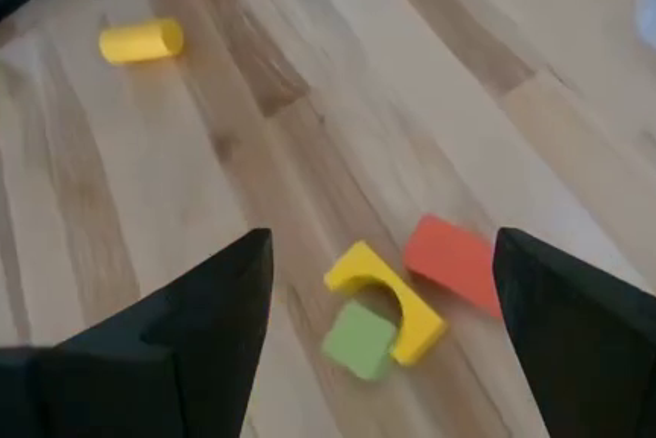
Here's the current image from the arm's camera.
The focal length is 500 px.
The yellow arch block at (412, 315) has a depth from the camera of 24.6 cm.
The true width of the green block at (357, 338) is 3.2 cm.
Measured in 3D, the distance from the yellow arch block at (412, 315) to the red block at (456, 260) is 3.5 cm.
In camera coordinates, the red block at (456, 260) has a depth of 25.0 cm.
